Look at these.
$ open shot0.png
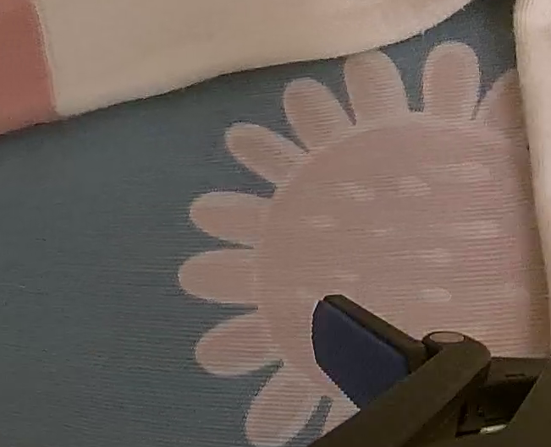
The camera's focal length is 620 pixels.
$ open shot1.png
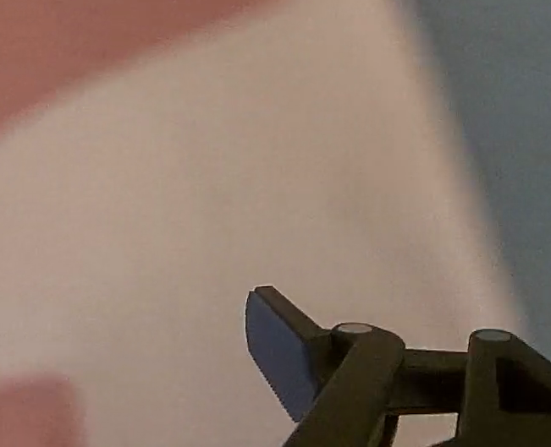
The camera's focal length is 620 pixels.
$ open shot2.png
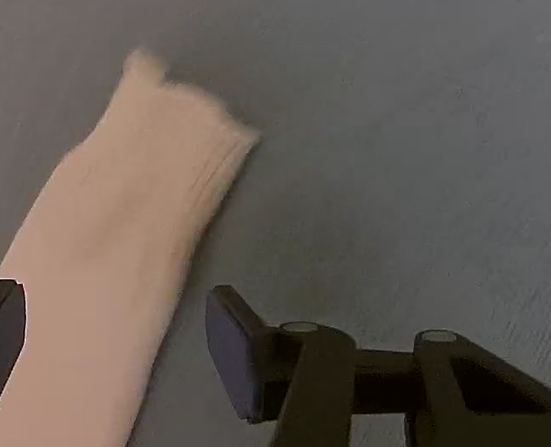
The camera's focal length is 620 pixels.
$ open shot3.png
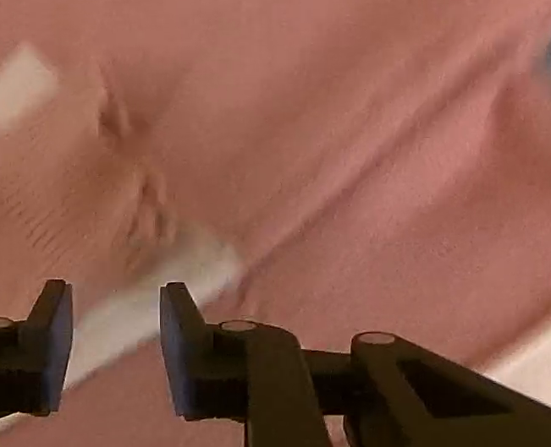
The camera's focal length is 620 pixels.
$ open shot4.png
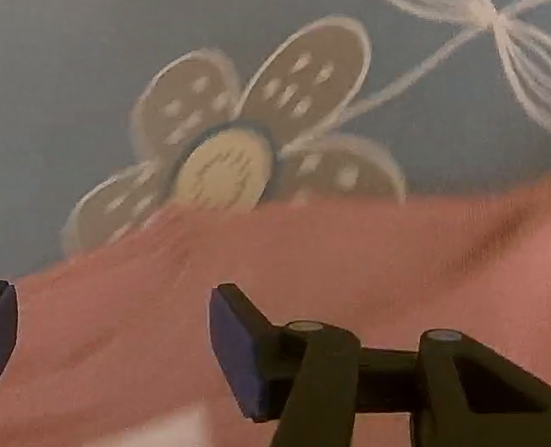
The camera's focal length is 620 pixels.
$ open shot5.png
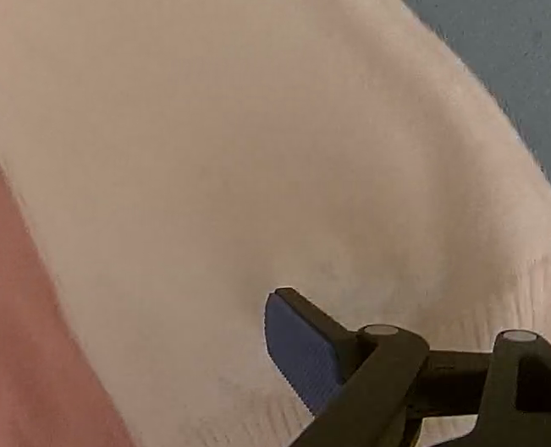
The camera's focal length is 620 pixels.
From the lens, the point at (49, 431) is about 226 millimetres away.
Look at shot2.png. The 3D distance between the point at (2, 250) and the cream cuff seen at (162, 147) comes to 125 millimetres.
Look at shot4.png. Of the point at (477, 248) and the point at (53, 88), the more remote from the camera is the point at (53, 88).
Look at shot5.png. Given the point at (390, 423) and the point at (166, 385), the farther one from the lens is the point at (166, 385).
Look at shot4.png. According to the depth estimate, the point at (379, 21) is 283 millimetres from the camera.
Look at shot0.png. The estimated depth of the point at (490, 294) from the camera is 183 millimetres.
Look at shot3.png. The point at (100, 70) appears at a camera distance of 201 millimetres.
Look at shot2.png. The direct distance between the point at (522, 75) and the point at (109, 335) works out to 161 millimetres.
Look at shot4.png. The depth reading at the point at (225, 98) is 311 millimetres.
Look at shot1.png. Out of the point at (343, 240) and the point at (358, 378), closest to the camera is the point at (358, 378).
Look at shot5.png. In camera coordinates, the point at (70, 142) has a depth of 212 millimetres.
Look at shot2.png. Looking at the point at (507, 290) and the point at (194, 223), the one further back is the point at (194, 223).
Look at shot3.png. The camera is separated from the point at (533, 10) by 155 millimetres.
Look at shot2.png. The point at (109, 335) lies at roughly 220 millimetres from the camera.
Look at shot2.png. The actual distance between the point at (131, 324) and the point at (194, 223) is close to 44 millimetres.
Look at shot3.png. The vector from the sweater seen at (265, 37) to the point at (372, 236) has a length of 66 millimetres.
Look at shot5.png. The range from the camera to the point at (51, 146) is 217 millimetres.
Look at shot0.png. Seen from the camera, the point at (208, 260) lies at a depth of 208 millimetres.
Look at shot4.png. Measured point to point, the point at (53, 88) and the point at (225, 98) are 147 millimetres apart.
